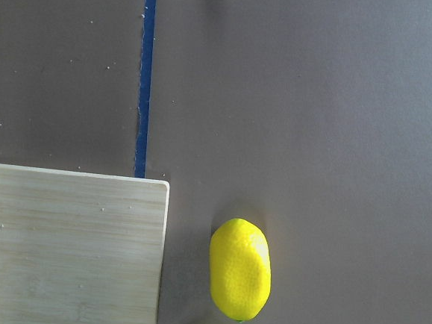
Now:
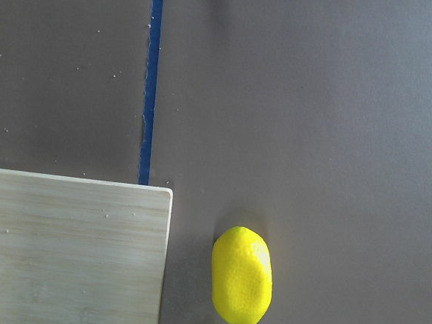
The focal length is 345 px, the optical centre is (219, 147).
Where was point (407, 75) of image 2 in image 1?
[406, 62]
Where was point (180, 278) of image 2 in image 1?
[178, 271]
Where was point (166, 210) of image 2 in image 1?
[162, 203]
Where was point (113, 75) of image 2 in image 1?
[107, 67]
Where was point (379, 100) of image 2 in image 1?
[378, 89]
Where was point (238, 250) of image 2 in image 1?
[236, 242]
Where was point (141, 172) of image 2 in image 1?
[137, 165]
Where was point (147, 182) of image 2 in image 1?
[143, 175]
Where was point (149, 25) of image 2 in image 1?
[143, 15]
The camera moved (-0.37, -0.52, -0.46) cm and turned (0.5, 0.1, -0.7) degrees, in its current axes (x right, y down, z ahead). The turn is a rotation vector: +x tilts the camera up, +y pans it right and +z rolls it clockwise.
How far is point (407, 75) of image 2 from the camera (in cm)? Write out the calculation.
Match in image 1: (406, 62)
Lens distortion: small
Corrected for the turn = (406, 62) rotated by (-0.5, -0.1, 0.7) degrees = (406, 68)
Parallax in y = 68 − 75 = -7 px, too small to triangulate
Depth ≈ 33.3 cm
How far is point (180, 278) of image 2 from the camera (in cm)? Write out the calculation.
Match in image 1: (178, 271)
Lens distortion: small
Corrected for the turn = (178, 271) rotated by (-0.5, -0.1, 0.7) degrees = (176, 274)
Parallax in x = 176 − 180 = -4 px, too small to triangulate
Depth ≈ 33.1 cm
